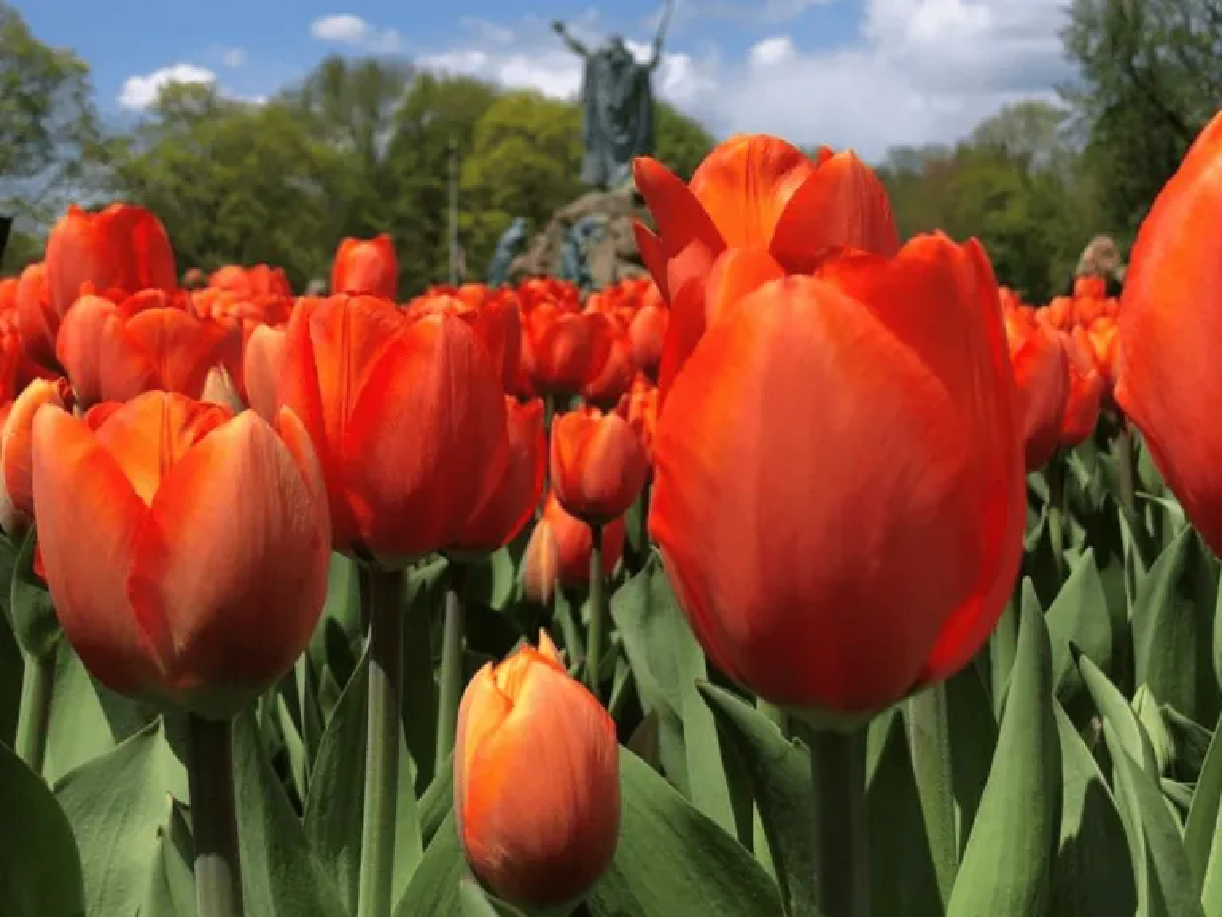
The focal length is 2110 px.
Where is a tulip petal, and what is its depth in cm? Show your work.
Pixel: (233, 561)
Edge pixels: (226, 688), (245, 411)
Size in the image = sqrt((245 - 226)^2 + (688 - 411)^2) = 278 px
Physical size ≈ 5.1 cm
Depth = focal length * physical size / size in the image = 2110 * 5.1 / 278 = 38.7 cm
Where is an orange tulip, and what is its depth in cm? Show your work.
Pixel: (845, 479)
Edge pixels: (797, 704), (912, 241)
Size in the image = sqrt((912 - 797)^2 + (704 - 241)^2) = 477 px
Physical size ≈ 7.4 cm
Depth = focal length * physical size / size in the image = 2110 * 7.4 / 477 = 32.7 cm
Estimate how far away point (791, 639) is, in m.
0.334
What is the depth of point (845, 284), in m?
0.330
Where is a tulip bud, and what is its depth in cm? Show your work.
Pixel: (537, 780)
Edge pixels: (524, 647), (546, 905)
Size in the image = sqrt((546 - 524)^2 + (905 - 647)^2) = 259 px
Physical size ≈ 4.9 cm
Depth = focal length * physical size / size in the image = 2110 * 4.9 / 259 = 39.9 cm
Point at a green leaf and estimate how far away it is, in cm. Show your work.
Pixel: (1017, 795)
Edge pixels: (998, 916), (1030, 591)
Size in the image = sqrt((1030 - 998)^2 + (916 - 591)^2) = 327 px
Physical size ≈ 6.9 cm
Depth = focal length * physical size / size in the image = 2110 * 6.9 / 327 = 44.5 cm
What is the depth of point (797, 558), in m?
0.329
